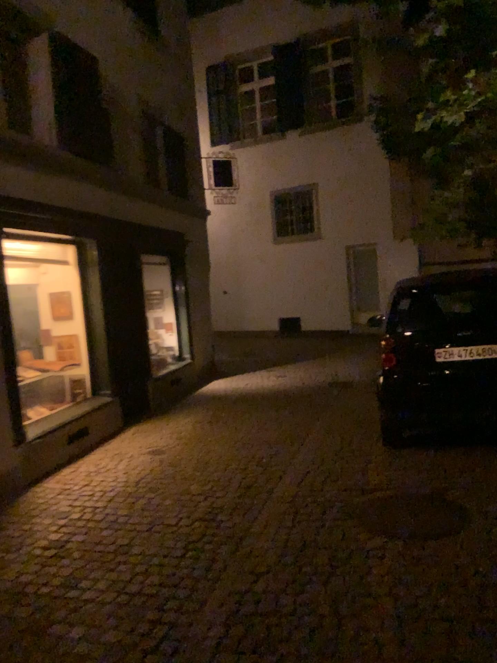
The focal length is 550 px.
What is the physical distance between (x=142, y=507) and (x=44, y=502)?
812 mm

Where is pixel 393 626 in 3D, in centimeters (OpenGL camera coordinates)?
(66, -136, -249)

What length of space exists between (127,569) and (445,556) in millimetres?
1793

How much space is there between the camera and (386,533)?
133 inches

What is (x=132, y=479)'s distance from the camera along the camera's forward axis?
4.64 metres

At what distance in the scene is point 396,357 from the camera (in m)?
4.90

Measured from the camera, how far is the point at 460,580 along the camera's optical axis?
279 centimetres

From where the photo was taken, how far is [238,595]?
2.89 metres

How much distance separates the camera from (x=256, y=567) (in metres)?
3.15

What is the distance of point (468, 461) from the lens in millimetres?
4340

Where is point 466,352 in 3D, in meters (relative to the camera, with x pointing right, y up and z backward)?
(1.84, -0.24, -4.67)

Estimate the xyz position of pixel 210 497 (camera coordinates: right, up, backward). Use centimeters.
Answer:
(-28, -131, -420)

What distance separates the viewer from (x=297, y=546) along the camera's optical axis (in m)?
3.35

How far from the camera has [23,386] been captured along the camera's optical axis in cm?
485

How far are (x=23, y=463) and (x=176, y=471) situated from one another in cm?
128
